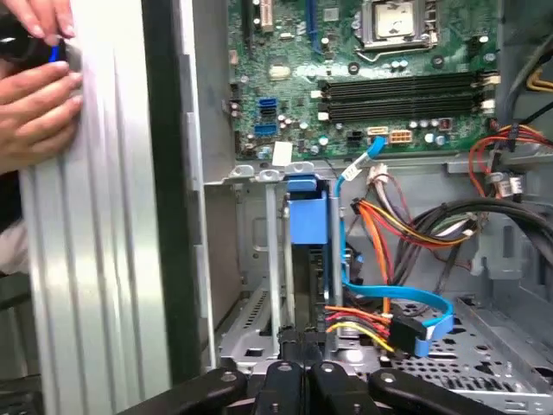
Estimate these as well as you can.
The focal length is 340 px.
Relative to the camera, the point at (285, 382) sits at a depth of 105 millimeters.
The vector from the point at (285, 382) to the point at (20, 321) has a length of 396 millimeters.
The point at (20, 321) sits 372 millimeters from the camera.
